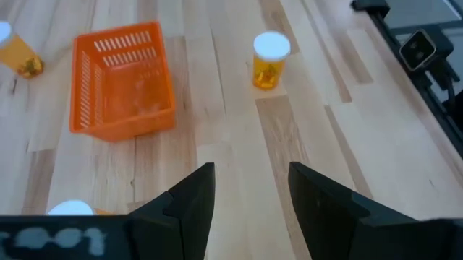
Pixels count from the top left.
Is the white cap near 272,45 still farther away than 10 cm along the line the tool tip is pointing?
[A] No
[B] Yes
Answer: B
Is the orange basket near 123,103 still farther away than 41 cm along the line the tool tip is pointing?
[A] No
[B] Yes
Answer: A
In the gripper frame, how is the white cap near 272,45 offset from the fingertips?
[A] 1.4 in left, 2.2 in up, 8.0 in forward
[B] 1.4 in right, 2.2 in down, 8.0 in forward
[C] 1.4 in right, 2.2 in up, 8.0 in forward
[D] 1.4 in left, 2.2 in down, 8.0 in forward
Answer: C
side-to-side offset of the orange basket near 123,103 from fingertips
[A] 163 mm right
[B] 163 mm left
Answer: B
